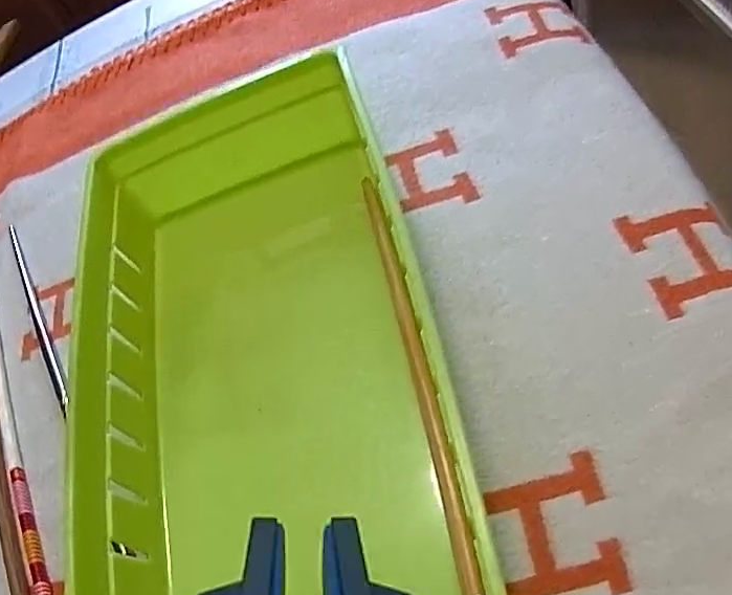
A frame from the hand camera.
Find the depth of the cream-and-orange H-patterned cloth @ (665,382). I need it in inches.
7.2in.
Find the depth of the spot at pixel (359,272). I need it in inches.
9.3in.
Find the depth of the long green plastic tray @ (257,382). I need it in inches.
8.8in.
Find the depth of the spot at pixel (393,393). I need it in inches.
8.1in.
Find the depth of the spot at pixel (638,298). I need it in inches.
7.9in.
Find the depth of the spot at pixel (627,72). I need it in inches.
36.1in.
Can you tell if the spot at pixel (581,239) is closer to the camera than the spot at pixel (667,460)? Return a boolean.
False
